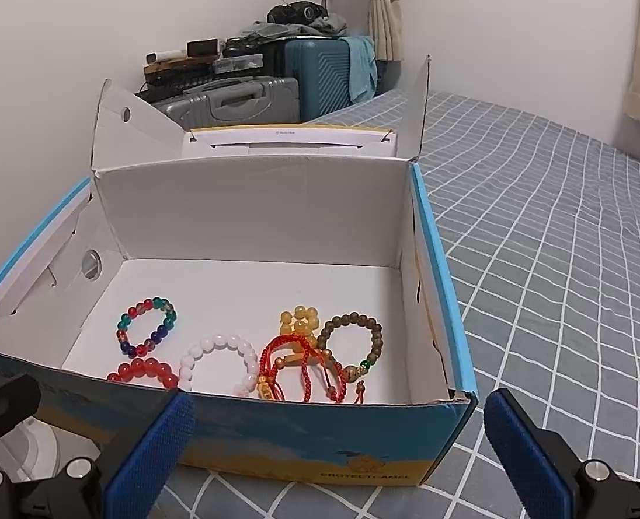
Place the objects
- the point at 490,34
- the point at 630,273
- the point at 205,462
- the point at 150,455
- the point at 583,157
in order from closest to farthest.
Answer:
the point at 150,455
the point at 205,462
the point at 630,273
the point at 583,157
the point at 490,34

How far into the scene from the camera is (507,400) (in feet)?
0.288

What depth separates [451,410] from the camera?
0.128m

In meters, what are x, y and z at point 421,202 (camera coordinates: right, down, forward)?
(0.071, -0.041, 0.244)

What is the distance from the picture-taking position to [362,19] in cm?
115.1

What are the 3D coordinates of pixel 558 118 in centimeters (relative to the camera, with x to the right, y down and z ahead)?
(79.9, -51.0, 96.6)

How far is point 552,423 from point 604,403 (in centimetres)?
6.5

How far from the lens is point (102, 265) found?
0.357 meters

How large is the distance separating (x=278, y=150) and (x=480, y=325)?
1.288ft

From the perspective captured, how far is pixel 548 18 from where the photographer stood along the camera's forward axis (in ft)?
2.671

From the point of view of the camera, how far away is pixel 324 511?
183 mm

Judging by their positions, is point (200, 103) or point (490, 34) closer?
point (200, 103)

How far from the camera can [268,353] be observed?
0.276 m

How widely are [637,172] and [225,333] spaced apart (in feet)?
3.862

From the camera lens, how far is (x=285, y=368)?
0.893ft

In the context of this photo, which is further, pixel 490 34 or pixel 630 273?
pixel 490 34

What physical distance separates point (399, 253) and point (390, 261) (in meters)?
0.013

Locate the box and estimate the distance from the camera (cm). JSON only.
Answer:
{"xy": [310, 439], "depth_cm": 15.2}
